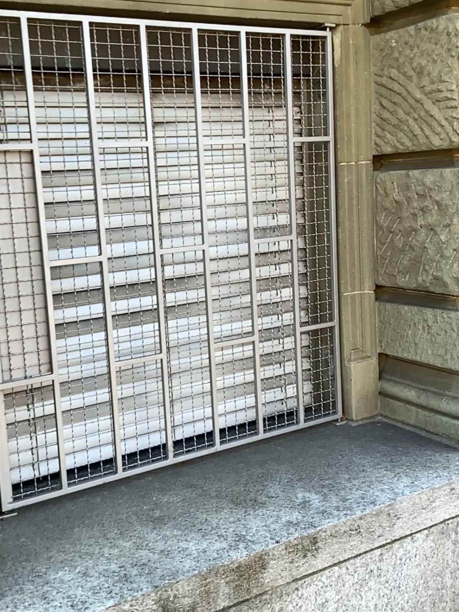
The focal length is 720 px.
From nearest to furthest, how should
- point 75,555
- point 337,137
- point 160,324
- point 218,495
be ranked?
point 75,555 → point 218,495 → point 160,324 → point 337,137

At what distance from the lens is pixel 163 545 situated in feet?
6.60

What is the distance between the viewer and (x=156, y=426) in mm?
2544

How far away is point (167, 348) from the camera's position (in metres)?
2.59

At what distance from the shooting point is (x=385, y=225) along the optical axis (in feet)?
9.02

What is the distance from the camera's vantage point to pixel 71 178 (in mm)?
2375

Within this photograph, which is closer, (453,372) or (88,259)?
(88,259)

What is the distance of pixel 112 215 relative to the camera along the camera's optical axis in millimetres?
2484

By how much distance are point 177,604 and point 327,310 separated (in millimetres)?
1447

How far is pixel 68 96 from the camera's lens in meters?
2.32

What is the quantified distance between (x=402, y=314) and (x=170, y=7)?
1397mm

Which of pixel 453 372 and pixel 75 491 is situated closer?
pixel 75 491

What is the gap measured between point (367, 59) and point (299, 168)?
0.48 metres

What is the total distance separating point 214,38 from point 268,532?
1.66 m

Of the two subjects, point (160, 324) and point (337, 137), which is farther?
point (337, 137)

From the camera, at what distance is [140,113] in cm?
248

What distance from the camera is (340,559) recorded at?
2.18 m

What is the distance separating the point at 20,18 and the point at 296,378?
1712 mm

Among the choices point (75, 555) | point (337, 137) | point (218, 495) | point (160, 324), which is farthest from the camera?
point (337, 137)

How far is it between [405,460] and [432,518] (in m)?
0.22

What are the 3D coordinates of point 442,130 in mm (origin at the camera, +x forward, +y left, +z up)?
(2499, -736, 606)

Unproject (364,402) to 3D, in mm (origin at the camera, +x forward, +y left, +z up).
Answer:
(2928, -539, -387)

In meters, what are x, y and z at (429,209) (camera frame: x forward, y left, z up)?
(2.58, -0.71, 0.35)
